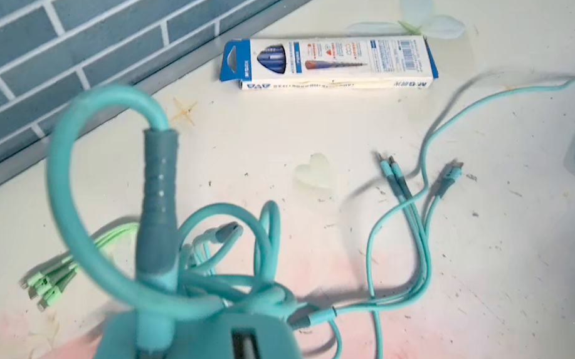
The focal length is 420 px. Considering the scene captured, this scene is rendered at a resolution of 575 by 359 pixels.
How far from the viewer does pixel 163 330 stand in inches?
2.95

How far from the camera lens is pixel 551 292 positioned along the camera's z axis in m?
0.397

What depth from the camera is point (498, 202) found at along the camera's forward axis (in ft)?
1.370

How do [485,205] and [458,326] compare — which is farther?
[485,205]

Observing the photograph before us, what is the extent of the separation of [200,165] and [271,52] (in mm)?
127

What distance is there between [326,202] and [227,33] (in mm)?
207

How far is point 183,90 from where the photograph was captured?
408mm

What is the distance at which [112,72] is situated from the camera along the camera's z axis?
388 millimetres

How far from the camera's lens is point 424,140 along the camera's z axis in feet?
1.402

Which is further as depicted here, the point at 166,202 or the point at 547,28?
the point at 547,28

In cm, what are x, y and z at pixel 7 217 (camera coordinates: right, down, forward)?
(-25.5, 3.4, 33.9)

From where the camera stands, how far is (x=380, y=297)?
1.224 feet

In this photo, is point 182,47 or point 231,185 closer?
point 231,185

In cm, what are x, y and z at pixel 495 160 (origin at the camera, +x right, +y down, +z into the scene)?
(17.7, -1.9, 43.2)

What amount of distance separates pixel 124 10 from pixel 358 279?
0.952 ft

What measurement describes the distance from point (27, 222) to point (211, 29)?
0.261 meters

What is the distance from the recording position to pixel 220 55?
42.9cm
